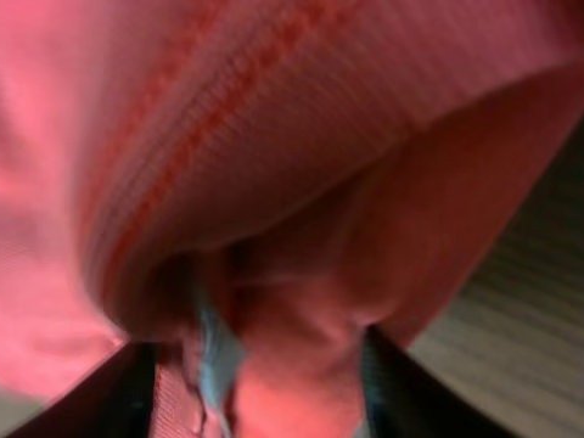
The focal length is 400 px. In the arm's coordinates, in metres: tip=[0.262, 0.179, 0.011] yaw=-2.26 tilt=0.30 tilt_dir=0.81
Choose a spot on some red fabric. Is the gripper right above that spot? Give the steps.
Red fabric: at (295, 122)
Where the gripper would land: (270, 326)
Gap right in the image ≈ 0.005 m
Gap up in the image ≈ 0.055 m
Image right, in the arm's axes = (cos(yaw), sin(yaw)) = (cos(-2.26), sin(-2.26)) = (-0.636, -0.772)
Image up, in the arm's axes = (-sin(yaw), cos(yaw)) = (0.772, -0.636)
Move = gap right * image right + gap up * image up = 0.005 * (-0.636, -0.772) + 0.055 * (0.772, -0.636) = (0.039, -0.039) m
Goal = tip + move = (0.262, 0.179) + (0.039, -0.039) = (0.301, 0.140) m
Length of the move = sqrt(0.039^2 + (-0.039)^2) = 0.055 m
Lined up (within 0.02 m)? 0.055 >= 0.02, so no
